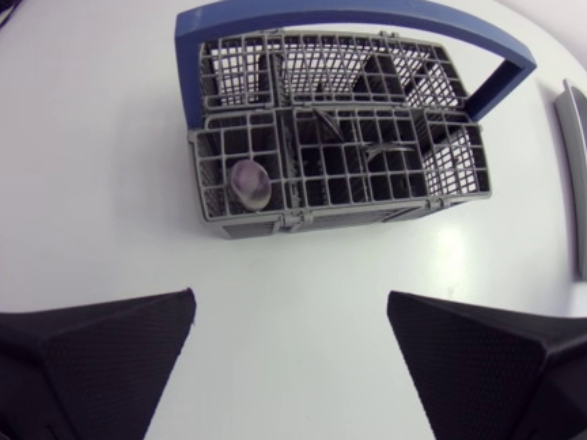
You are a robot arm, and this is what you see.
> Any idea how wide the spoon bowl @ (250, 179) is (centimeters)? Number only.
2.8
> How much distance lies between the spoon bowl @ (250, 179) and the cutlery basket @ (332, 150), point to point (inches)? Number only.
2.6
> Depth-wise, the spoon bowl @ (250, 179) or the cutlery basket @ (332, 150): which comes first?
spoon bowl
